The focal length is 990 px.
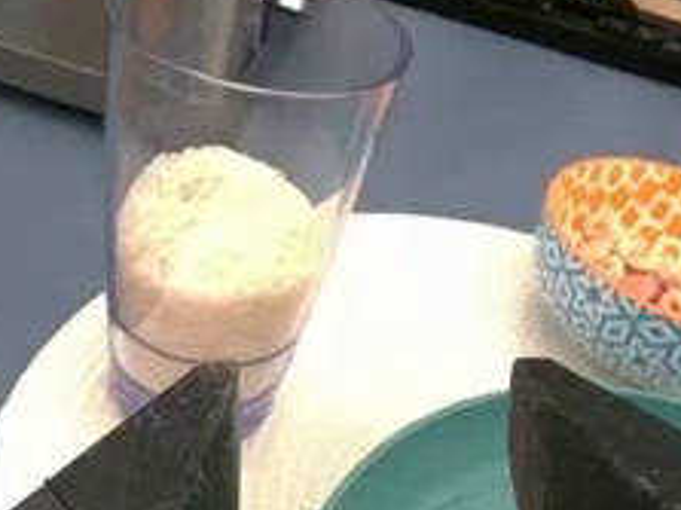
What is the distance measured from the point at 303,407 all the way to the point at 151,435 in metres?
0.289

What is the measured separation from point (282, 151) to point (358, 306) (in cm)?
17.5

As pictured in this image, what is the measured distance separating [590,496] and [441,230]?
0.400 meters

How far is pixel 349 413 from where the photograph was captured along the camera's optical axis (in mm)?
373

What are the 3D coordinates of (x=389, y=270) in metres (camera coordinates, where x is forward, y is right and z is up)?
(0.448, 0.021, -0.007)

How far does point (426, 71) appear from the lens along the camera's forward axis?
2.046ft

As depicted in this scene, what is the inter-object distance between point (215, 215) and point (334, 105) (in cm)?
4.7

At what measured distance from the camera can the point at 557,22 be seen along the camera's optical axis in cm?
69.0

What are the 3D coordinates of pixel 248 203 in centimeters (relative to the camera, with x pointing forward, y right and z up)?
(26.8, -2.5, 1.4)

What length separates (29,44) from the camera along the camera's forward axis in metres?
0.464

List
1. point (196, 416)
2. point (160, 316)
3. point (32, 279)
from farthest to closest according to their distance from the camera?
point (32, 279), point (160, 316), point (196, 416)

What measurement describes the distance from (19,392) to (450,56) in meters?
0.398

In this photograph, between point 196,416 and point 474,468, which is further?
point 474,468

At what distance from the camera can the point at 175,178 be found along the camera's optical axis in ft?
0.869

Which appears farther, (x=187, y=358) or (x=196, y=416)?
(x=187, y=358)

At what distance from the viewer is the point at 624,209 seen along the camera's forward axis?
464 mm

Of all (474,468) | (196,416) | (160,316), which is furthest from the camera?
(474,468)

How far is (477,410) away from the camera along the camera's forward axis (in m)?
0.339

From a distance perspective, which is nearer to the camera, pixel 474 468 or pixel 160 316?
pixel 160 316

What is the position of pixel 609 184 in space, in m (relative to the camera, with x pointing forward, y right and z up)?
(0.457, 0.121, 0.032)

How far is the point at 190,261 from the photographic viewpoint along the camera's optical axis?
0.284m

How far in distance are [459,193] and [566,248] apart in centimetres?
13.3

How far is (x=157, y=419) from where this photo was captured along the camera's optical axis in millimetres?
87
